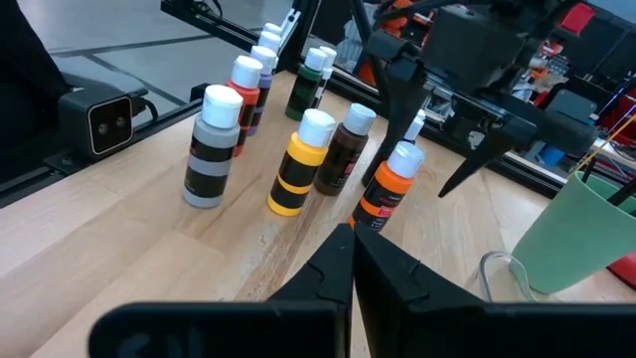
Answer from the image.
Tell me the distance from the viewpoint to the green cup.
Close to 12.1 in.
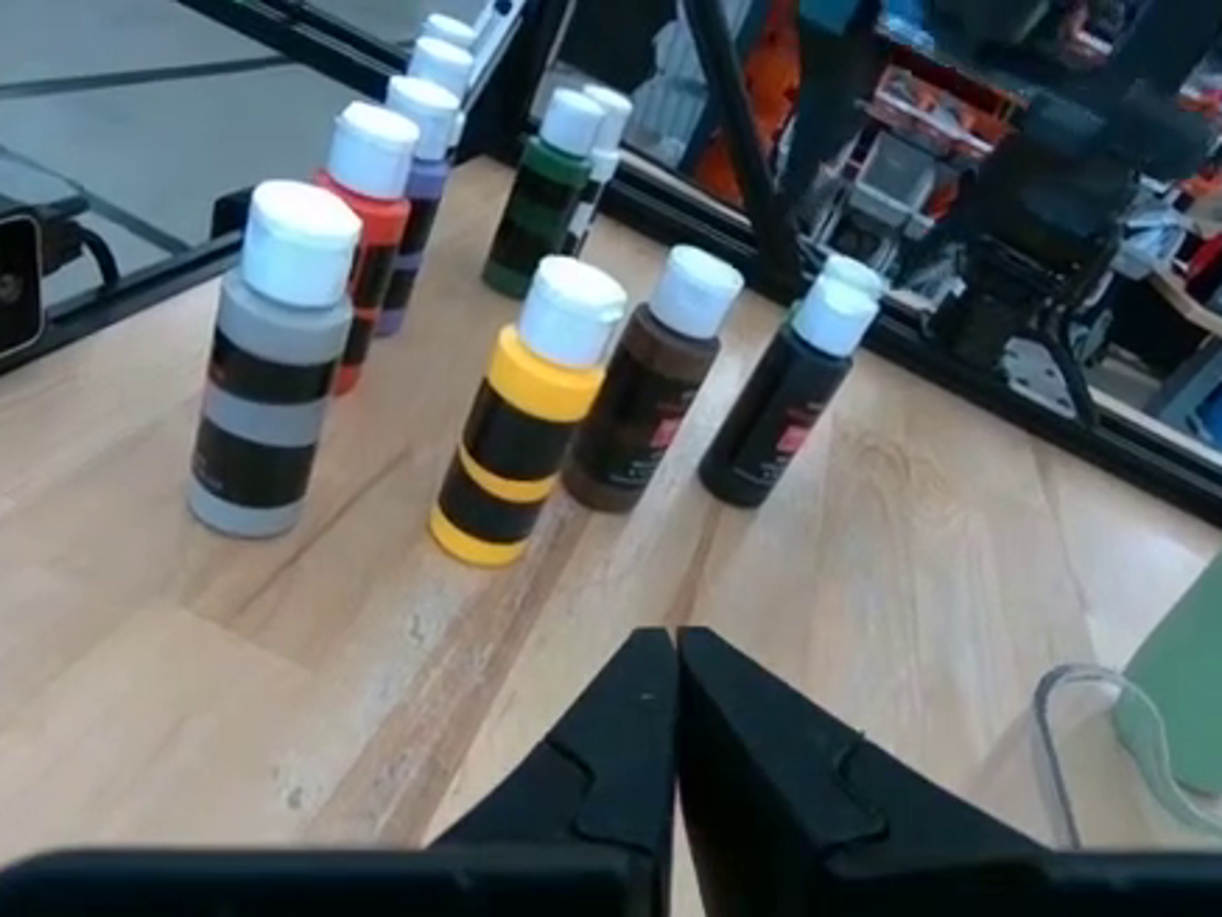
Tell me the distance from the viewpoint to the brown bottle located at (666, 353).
Close to 12.1 in.
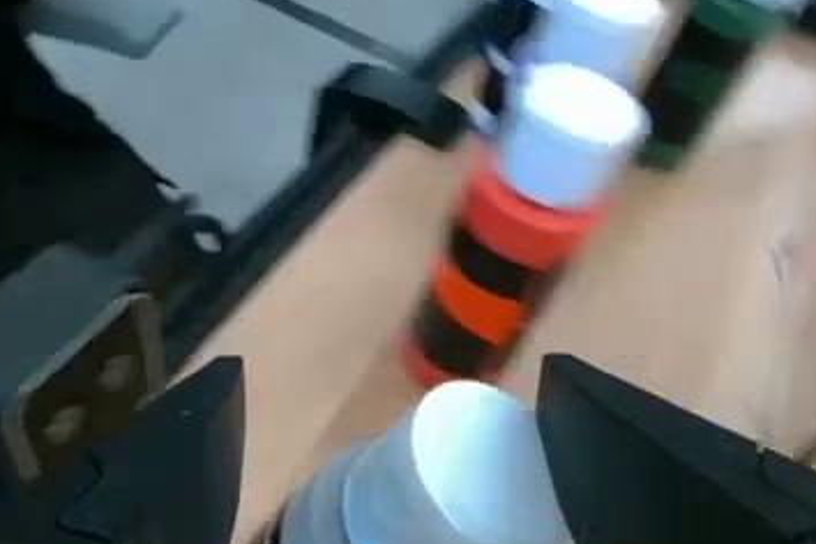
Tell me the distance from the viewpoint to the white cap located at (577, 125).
Close to 6.1 in.
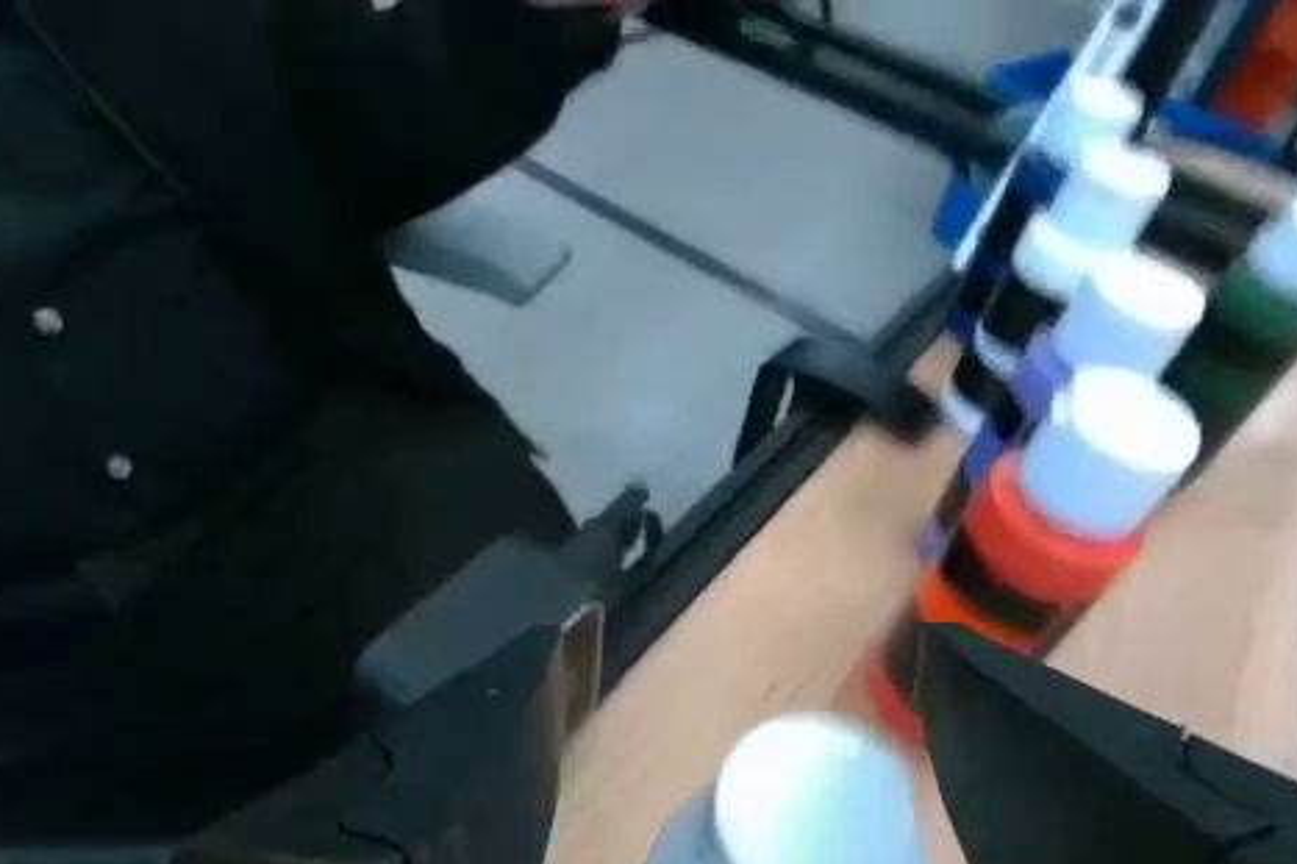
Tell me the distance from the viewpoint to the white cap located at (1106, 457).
Close to 6.4 in.
